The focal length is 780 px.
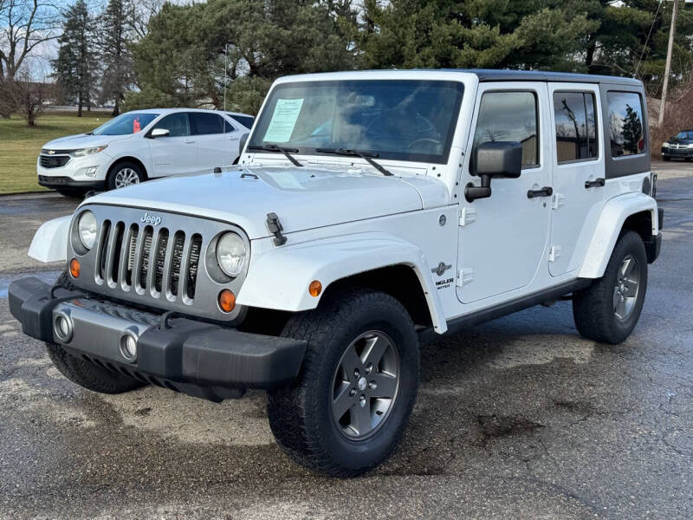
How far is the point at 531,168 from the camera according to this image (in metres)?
4.71

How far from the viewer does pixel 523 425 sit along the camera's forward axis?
4246mm

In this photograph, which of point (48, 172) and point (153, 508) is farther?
point (48, 172)

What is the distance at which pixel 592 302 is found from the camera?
18.0ft

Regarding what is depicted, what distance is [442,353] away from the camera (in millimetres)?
5492

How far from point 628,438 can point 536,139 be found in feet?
6.04

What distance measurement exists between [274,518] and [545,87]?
3.15 metres

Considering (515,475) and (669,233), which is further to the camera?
(669,233)

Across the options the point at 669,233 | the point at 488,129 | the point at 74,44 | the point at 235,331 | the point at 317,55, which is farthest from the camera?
the point at 74,44

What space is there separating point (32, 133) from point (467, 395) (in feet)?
128

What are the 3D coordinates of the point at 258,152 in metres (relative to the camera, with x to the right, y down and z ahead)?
(-0.55, -0.67, 4.84)

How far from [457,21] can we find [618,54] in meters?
23.4

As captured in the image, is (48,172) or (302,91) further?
(48,172)

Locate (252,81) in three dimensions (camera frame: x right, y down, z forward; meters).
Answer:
(-3.59, -6.79, 29.58)

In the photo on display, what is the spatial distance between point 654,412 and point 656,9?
49.1m

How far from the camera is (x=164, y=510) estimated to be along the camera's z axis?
3.23 metres

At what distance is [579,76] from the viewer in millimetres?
5301

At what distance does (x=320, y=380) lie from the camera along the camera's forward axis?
10.6 ft

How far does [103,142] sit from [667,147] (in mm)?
26974

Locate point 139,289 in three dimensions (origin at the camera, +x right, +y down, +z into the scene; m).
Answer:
(-0.92, 0.13, 3.47)

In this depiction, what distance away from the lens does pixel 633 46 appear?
49062mm

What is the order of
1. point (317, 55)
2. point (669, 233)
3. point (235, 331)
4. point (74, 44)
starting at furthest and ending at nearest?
point (74, 44), point (317, 55), point (669, 233), point (235, 331)

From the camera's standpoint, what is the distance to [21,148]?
1166 inches
